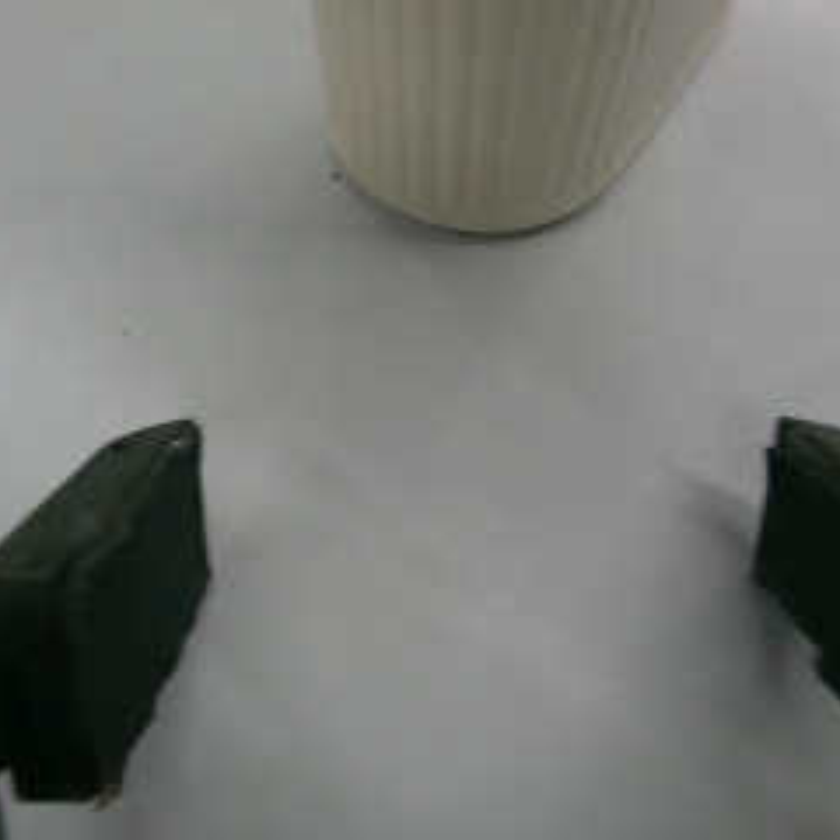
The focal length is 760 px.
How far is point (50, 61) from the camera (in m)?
0.15
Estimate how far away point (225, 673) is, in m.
0.10
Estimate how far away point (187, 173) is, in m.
0.14
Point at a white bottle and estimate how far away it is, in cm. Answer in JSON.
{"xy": [502, 96], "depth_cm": 10.5}
